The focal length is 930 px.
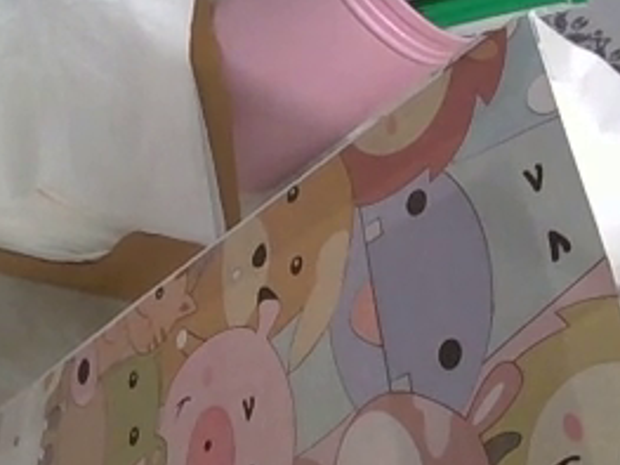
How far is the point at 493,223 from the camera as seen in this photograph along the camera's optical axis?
17.9 centimetres

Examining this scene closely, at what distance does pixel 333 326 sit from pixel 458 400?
42 millimetres

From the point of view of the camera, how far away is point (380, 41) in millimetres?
446

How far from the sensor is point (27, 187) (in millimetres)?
365

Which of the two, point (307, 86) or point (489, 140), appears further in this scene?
point (307, 86)

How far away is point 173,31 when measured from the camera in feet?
1.547

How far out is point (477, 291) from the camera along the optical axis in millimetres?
177

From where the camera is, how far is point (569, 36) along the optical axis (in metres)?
0.820

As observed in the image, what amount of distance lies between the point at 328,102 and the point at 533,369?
0.332 m

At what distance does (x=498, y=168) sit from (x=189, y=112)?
29.7cm

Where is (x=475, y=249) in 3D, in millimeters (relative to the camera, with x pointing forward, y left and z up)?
(181, -32, -3)

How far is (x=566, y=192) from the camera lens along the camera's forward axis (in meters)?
0.168

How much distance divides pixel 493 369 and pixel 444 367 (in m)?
0.012

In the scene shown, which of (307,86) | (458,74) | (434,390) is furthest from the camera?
(307,86)

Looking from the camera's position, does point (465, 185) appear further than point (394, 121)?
No

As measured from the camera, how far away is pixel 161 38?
463 millimetres

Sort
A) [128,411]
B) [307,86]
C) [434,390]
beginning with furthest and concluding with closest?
[307,86], [128,411], [434,390]

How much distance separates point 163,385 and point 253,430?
1.82 inches

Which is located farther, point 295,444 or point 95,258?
point 95,258

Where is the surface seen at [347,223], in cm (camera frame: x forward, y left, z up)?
(21.3, -0.9, 0.2)

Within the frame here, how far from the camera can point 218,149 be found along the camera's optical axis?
461 millimetres

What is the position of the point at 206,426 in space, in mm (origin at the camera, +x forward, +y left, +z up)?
(232, 26, -48)

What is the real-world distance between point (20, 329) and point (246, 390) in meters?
0.198
